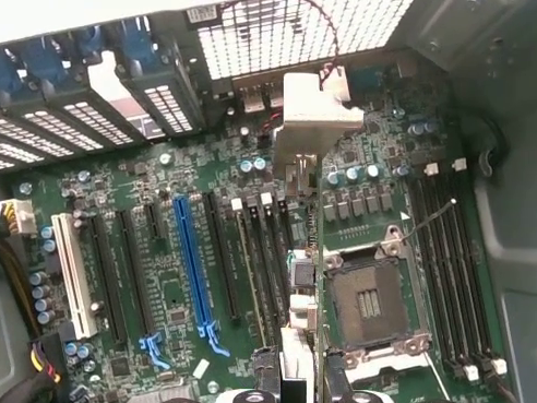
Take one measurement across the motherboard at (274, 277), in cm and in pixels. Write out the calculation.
Actual span ≈ 31.8 cm
Opposite edges: (40, 321), (481, 239)
Apparent span = sqrt((481 - 40)^2 + (321 - 239)^2) = 449 px
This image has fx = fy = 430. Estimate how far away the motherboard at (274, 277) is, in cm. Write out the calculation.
Depth = focal length * actual span / apparent span = 430 * 31.8 / 449 = 30.5 cm
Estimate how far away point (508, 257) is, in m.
0.291
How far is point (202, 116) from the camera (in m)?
0.284
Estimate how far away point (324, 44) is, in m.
0.251
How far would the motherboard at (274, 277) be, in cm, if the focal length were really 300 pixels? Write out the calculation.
Depth = focal length * actual span / apparent span = 300 * 31.8 / 449 = 21.2 cm
